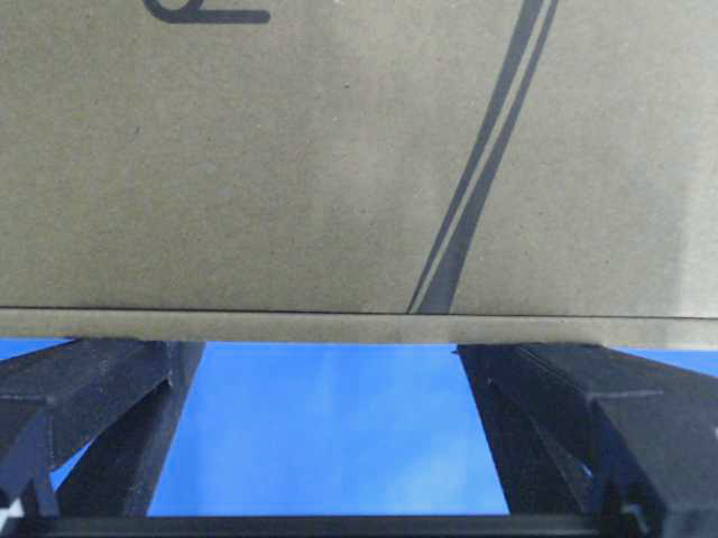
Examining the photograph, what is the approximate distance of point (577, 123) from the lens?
106mm

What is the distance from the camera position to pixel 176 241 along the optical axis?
11.0 centimetres

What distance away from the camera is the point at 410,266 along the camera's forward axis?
0.112 metres

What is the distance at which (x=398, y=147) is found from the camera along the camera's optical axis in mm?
107

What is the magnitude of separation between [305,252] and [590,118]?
0.047 metres

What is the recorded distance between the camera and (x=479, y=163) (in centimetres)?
10.8

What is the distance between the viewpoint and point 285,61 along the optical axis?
0.103m

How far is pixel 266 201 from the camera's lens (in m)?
0.109

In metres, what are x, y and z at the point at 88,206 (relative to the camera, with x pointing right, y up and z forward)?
(-0.039, 0.009, 0.109)

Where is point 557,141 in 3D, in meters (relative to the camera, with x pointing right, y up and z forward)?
(0.032, 0.018, 0.107)

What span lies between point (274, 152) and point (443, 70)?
0.091ft

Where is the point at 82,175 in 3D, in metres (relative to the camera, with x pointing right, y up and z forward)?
(-0.040, 0.013, 0.108)

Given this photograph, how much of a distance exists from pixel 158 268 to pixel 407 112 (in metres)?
0.045

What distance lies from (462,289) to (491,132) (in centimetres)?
2.5

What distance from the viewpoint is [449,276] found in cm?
11.2

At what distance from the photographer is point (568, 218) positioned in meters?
0.110

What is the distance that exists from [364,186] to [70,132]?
45mm
